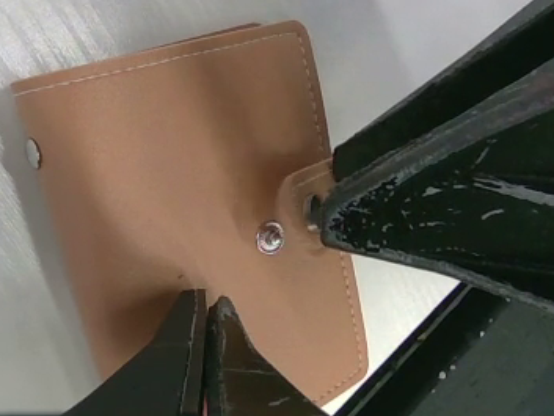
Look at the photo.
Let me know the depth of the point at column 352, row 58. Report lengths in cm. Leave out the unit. 19.4
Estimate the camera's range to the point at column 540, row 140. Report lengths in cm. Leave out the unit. 12.1
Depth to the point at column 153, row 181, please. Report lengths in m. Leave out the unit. 0.140
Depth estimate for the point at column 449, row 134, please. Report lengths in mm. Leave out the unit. 127
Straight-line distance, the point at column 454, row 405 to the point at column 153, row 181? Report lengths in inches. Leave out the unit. 5.9
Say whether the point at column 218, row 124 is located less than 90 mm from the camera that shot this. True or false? false
